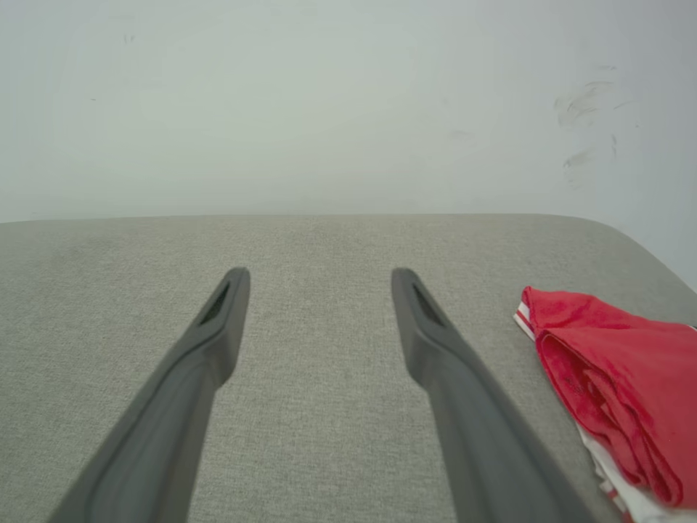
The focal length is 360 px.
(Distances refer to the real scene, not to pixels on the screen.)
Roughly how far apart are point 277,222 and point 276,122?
23.1 centimetres

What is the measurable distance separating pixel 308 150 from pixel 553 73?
413 millimetres

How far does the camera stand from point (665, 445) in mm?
196

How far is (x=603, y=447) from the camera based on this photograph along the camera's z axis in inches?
8.91

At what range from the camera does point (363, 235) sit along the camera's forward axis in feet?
1.51

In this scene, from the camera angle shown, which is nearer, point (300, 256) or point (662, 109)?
point (300, 256)

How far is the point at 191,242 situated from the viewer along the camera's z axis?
17.77 inches

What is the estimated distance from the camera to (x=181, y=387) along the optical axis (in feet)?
0.22

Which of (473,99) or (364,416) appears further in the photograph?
(473,99)

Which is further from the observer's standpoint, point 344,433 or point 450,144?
point 450,144

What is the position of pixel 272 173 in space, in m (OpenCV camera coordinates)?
(-0.148, -0.171, 0.676)

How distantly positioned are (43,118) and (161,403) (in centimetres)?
86.1

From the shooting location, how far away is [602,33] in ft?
1.77

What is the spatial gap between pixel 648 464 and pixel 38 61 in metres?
0.95

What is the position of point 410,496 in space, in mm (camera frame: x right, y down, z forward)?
(36, 138, 211)

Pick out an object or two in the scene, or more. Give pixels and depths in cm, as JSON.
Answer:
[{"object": "garment", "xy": [658, 393], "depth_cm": 22.4}]

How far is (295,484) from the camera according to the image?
0.21 metres

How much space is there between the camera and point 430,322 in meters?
0.09
